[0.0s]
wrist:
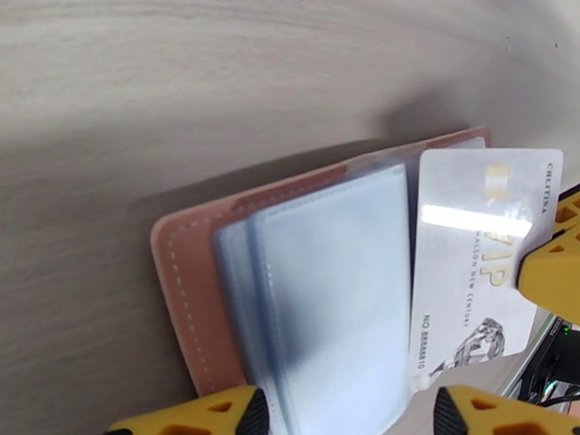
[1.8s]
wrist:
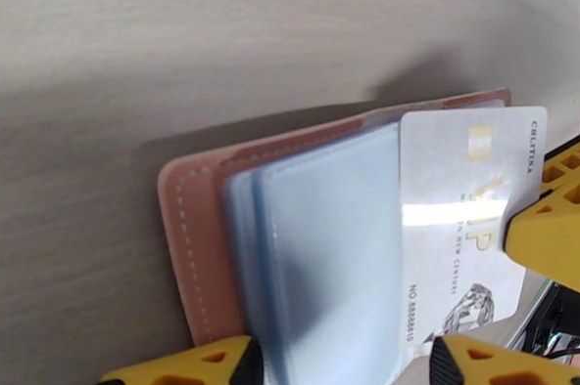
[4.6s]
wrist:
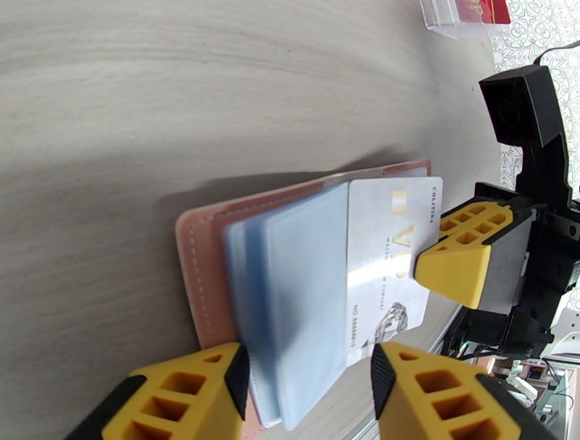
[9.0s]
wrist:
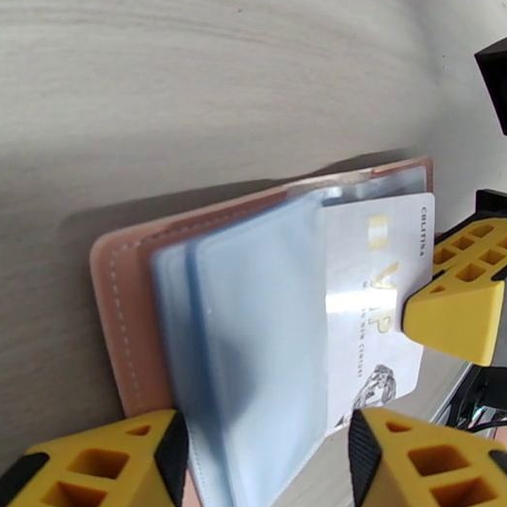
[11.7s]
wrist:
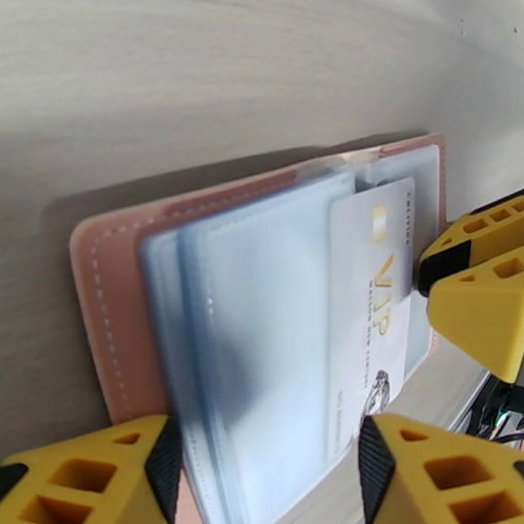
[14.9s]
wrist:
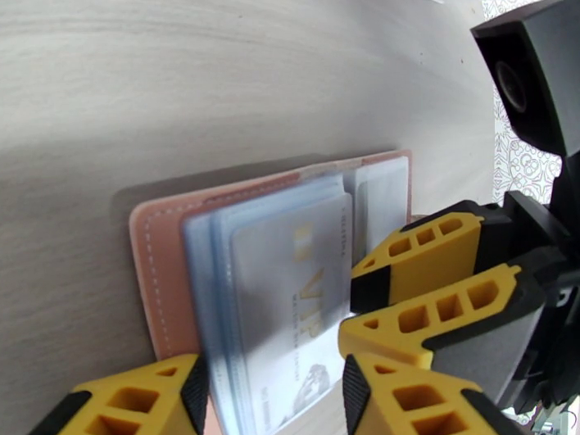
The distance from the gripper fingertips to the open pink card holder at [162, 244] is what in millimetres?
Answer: roughly 49 millimetres
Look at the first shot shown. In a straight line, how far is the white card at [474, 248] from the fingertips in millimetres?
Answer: That's about 68 millimetres.
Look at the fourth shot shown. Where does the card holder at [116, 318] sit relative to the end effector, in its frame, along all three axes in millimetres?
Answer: Head 30 millimetres left, 34 millimetres up and 4 millimetres forward.
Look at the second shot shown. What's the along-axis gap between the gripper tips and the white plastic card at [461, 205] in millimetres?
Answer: 46 millimetres forward.
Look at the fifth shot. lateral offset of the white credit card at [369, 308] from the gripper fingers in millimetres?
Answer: Something like 34 millimetres right.
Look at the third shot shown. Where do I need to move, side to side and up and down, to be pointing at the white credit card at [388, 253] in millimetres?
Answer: The offset is 38 millimetres right and 9 millimetres up.
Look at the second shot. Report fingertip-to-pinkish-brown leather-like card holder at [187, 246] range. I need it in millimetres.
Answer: 46 millimetres from the fingertips.
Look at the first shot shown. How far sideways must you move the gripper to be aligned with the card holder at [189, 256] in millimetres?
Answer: 33 millimetres left to line up with the card holder at [189, 256].
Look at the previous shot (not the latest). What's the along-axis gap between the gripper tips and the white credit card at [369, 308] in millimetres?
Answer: 50 millimetres.
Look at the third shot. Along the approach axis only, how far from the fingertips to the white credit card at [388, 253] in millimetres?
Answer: It's 50 millimetres.
